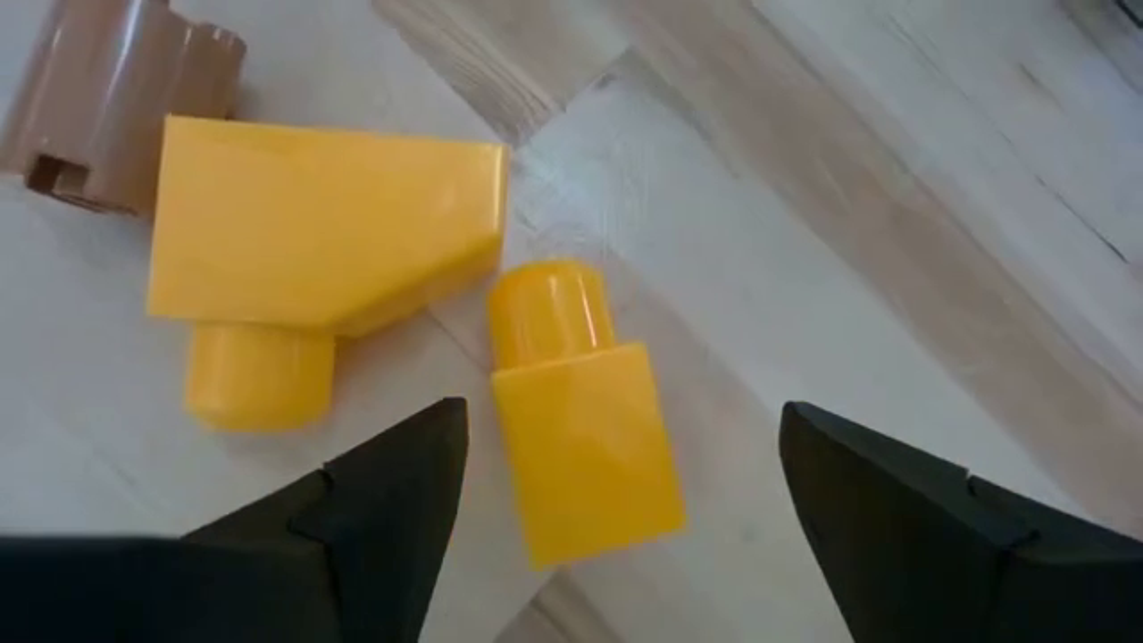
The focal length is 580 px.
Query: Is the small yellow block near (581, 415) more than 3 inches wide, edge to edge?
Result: No.
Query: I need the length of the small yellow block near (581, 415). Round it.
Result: 2 inches.
